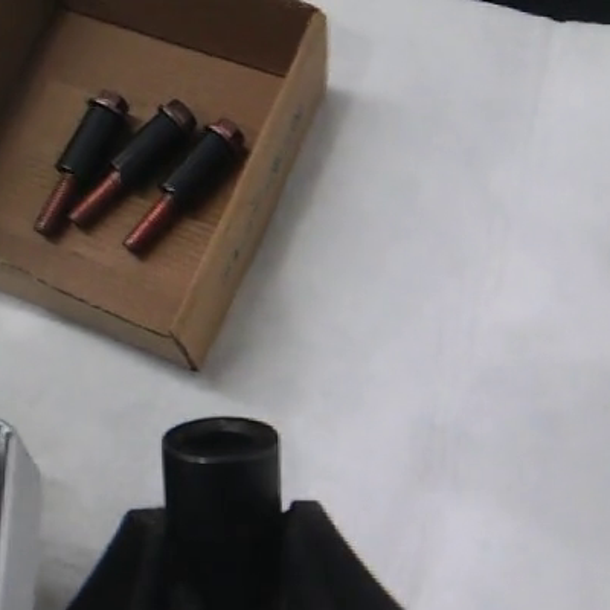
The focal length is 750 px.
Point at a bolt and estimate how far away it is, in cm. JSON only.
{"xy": [220, 148], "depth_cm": 34.6}
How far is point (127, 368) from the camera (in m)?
0.332
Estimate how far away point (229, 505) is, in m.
0.104
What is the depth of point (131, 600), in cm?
8.8
